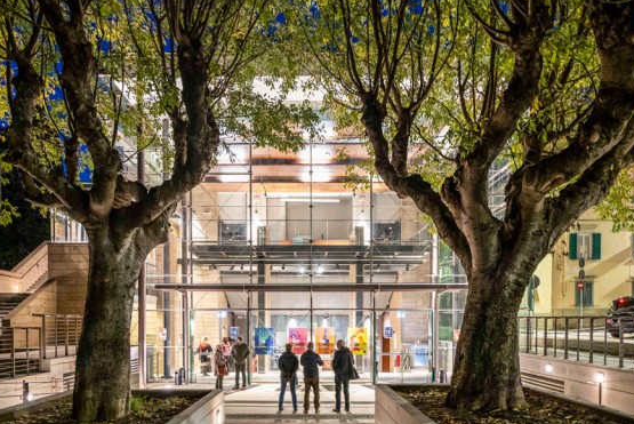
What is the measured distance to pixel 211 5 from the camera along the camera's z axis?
9.20 metres

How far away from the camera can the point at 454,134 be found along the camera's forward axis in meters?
9.42

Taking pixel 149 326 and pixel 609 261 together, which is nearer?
pixel 149 326

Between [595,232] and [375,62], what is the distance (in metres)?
27.8

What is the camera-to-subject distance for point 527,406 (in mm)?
9023

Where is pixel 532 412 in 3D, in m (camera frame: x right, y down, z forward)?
(3.00, 2.78, 8.85)

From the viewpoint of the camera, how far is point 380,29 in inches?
385

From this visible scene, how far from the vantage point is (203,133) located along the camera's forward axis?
29.7 ft

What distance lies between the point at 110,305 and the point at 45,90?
4.86 m

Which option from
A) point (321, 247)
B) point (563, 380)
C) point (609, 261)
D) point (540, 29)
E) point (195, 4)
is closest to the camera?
point (540, 29)

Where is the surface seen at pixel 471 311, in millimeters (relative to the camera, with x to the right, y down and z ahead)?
(2220, 1431, 9156)

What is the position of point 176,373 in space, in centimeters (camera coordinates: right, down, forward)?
(-479, 549, 2155)

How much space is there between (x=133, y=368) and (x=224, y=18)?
14151 mm

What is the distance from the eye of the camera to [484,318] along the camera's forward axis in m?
8.97

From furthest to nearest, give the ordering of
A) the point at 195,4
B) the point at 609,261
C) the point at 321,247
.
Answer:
the point at 609,261
the point at 321,247
the point at 195,4

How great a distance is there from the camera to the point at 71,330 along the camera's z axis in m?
20.0

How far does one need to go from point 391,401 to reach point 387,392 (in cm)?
79

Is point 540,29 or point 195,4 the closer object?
point 540,29

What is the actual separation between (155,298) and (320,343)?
6.55 metres

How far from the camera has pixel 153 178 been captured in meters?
26.7

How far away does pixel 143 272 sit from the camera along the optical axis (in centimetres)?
1927

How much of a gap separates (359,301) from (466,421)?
53.8 feet

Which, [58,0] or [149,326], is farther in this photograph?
[149,326]
